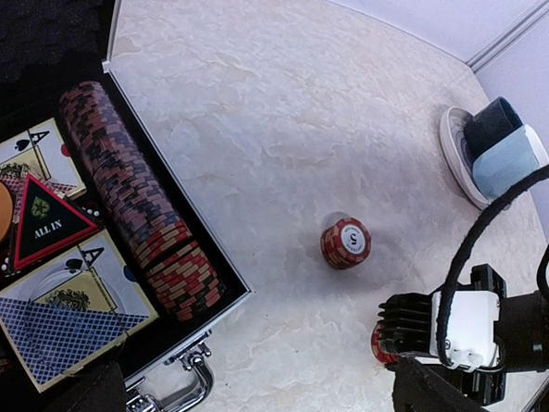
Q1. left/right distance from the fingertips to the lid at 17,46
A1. Left: 0.154 m.

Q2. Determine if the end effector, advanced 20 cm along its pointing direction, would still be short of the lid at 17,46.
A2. No.

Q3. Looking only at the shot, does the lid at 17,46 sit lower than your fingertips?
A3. No.

